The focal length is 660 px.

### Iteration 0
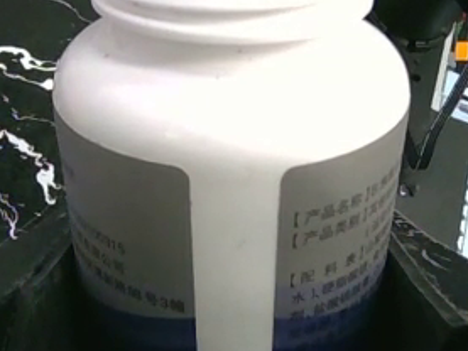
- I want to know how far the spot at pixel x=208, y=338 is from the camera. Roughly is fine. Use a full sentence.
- Looking through the camera, the spot at pixel x=208, y=338 is about 90 millimetres away.
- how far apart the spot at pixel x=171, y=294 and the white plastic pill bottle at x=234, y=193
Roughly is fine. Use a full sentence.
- Measured point to point, the spot at pixel x=171, y=294 and the white plastic pill bottle at x=234, y=193 are 19 millimetres apart.
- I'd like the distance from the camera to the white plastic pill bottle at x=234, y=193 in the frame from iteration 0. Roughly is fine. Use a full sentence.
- From where the picture was taken, the white plastic pill bottle at x=234, y=193 in the frame from iteration 0 is about 78 millimetres away.
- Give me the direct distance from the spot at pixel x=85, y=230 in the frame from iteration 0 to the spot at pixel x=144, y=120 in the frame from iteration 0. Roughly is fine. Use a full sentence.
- The distance from the spot at pixel x=85, y=230 in the frame from iteration 0 to the spot at pixel x=144, y=120 in the frame from iteration 0 is 23 millimetres.

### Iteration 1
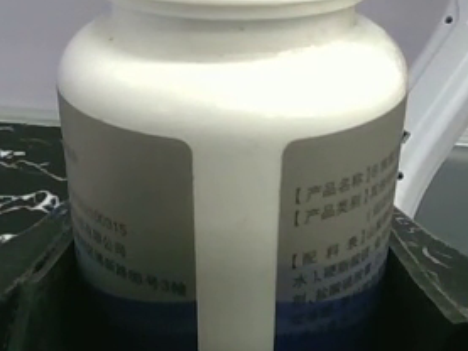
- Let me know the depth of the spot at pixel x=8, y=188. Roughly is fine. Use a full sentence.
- The spot at pixel x=8, y=188 sits 673 millimetres from the camera.
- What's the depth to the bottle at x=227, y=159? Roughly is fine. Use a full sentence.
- The bottle at x=227, y=159 lies at roughly 77 millimetres from the camera.
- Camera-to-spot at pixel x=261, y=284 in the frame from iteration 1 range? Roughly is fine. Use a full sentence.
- Relative to the camera, the spot at pixel x=261, y=284 in the frame from iteration 1 sits at a depth of 86 millimetres.
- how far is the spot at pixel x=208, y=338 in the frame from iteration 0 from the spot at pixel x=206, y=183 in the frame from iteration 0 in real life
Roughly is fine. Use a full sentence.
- The straight-line distance between the spot at pixel x=206, y=183 in the frame from iteration 0 and the spot at pixel x=208, y=338 in the frame from iteration 0 is 25 millimetres.
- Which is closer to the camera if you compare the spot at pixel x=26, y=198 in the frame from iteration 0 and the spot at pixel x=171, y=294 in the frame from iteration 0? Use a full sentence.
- Of the spot at pixel x=26, y=198 in the frame from iteration 0 and the spot at pixel x=171, y=294 in the frame from iteration 0, the shallower in depth is the spot at pixel x=171, y=294 in the frame from iteration 0.
